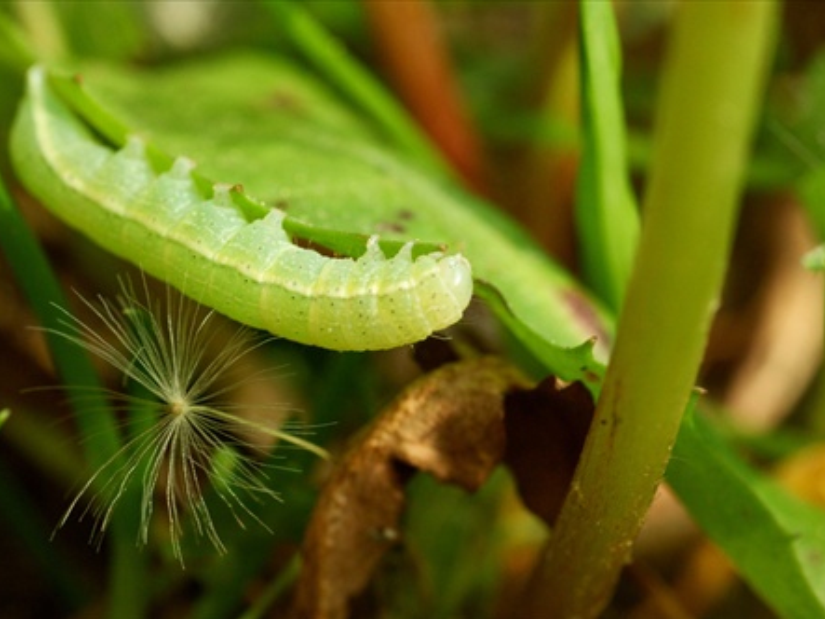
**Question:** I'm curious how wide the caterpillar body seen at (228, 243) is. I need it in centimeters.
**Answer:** Best guess: 0.5 centimeters.

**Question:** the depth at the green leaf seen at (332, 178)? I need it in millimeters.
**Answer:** It's roughly 87 millimeters from the lens.

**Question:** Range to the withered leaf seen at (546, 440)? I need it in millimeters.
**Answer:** Approximately 79 millimeters.

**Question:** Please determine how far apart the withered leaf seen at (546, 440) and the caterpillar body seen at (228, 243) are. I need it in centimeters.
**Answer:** Around 1.7 centimeters.

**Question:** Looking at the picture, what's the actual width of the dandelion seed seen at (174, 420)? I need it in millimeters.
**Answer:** Close to 14 millimeters.

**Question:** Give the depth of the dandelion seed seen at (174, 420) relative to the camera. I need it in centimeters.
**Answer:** Somewhere near 7.9 centimeters.

